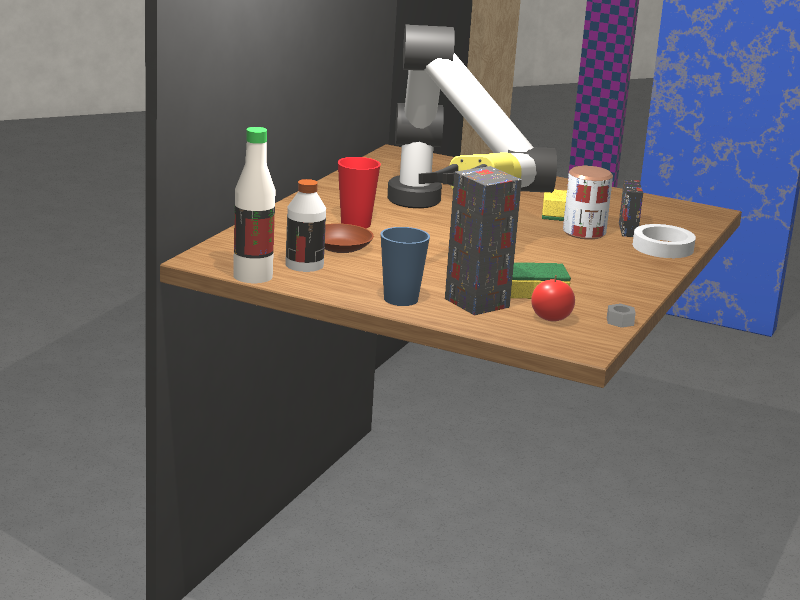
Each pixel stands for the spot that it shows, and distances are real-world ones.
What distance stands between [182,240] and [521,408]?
1.26 meters

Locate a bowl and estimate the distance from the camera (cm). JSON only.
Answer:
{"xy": [346, 238], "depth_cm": 248.8}

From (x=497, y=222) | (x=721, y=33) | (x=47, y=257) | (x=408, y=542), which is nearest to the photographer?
(x=497, y=222)

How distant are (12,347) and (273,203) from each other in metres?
1.51

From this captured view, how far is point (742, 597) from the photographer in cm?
275.8

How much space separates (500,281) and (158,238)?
52.8 centimetres

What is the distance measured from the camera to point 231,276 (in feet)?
7.59

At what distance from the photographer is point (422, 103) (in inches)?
101.38

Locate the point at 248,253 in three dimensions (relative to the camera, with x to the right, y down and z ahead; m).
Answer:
(-0.227, -0.070, 2.276)

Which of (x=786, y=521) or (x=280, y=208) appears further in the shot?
(x=786, y=521)

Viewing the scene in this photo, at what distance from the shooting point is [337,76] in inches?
109.14

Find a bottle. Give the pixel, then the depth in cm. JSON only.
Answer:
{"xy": [306, 229], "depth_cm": 232.5}

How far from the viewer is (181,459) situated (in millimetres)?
2536

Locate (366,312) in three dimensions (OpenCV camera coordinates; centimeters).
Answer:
(-4.9, 1.8, 221.4)

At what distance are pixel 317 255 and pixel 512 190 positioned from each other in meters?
0.34

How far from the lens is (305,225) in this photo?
232.3 centimetres

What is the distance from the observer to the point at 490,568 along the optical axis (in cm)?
279.7

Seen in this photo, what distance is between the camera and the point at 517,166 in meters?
2.42

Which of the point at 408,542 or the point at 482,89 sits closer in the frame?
the point at 482,89
